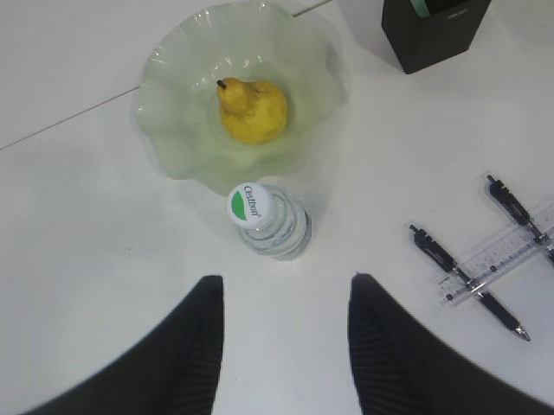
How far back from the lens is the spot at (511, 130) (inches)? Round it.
17 in

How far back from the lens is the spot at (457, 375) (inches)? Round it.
3 in

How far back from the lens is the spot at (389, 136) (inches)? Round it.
18 in

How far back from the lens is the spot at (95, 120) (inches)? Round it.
21 in

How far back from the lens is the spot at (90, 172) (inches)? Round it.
20 in

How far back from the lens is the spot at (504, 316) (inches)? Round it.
16 in

